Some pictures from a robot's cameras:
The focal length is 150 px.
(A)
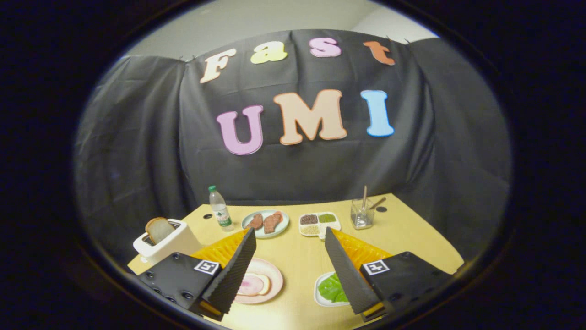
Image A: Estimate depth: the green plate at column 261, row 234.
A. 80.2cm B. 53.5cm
B.
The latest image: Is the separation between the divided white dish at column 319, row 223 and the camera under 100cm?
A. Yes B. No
A.
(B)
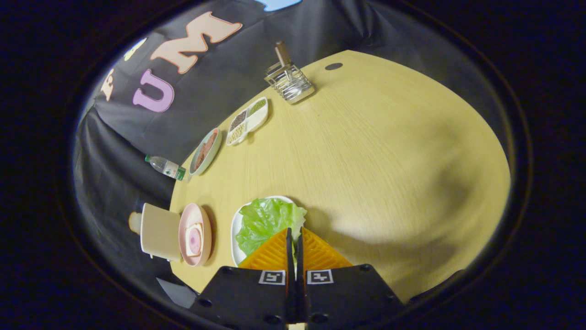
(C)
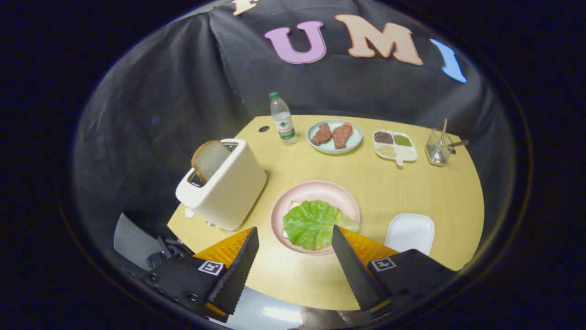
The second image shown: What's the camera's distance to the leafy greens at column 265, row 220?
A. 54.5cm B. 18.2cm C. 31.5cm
B.
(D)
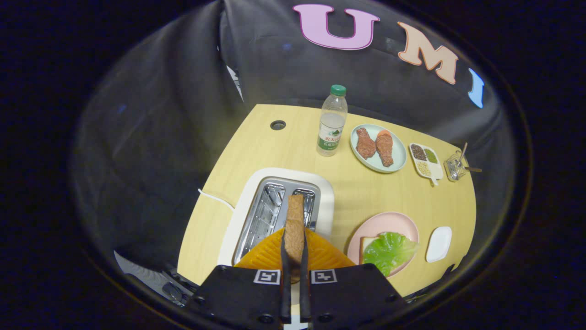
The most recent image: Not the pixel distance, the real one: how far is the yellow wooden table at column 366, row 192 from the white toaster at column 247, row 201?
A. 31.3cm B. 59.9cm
A.
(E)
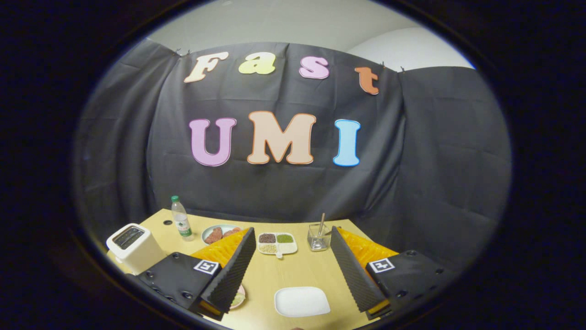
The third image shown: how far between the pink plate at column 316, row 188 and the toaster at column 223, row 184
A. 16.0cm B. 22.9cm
B.
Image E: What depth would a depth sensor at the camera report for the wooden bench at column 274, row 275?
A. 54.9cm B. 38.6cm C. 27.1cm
B.
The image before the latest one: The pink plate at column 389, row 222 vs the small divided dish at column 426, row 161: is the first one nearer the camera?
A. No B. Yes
B.
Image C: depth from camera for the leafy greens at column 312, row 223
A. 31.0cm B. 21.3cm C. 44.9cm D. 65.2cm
A.
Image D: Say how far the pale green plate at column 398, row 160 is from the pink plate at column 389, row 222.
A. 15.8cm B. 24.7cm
B.
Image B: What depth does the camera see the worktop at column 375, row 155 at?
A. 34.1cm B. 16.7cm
B.
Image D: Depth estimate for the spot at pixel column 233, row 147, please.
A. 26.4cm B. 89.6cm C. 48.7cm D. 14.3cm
C.
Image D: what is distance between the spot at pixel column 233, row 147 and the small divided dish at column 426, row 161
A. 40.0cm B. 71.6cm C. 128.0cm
B.
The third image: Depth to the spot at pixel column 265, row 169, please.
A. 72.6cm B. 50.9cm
B.
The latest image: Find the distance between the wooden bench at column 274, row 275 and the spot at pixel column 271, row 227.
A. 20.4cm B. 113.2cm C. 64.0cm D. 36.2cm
D.
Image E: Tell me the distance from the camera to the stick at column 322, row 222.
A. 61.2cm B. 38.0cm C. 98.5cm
A.
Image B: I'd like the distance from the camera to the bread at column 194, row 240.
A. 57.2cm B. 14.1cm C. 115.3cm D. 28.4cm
D.
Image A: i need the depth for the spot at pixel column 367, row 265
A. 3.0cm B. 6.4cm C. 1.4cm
B.
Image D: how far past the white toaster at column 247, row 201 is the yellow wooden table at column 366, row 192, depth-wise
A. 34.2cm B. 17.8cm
B.
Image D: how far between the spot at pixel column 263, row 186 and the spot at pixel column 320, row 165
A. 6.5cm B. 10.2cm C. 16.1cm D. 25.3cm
D.
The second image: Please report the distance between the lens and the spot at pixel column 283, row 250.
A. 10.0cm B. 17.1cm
A.
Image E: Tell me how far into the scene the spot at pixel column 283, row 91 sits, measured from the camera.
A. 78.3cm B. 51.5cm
A.
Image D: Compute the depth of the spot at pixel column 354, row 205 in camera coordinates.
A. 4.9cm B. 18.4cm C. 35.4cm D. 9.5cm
C.
